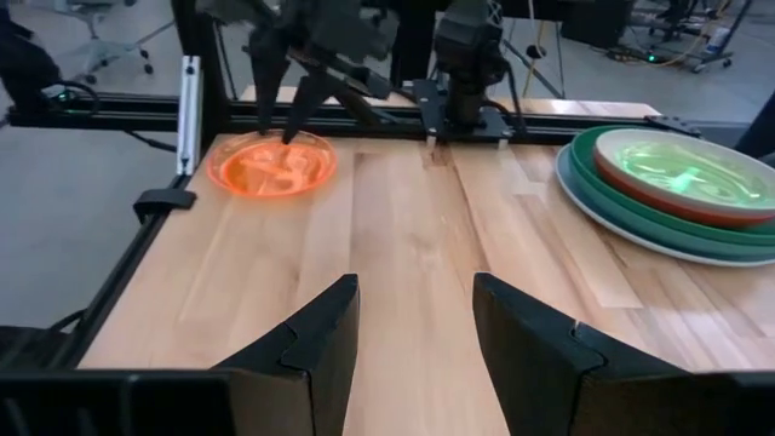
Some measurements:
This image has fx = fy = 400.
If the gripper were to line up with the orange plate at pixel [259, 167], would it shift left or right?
left

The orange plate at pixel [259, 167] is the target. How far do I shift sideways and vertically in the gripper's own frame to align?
0.166 metres to the left; 0.053 metres down

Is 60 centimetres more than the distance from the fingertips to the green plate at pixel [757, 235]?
yes

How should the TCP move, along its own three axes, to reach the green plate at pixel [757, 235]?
0.345 metres to the right; 0.088 metres down; 0.250 metres forward

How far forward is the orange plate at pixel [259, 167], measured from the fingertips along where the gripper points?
approximately 0.382 metres

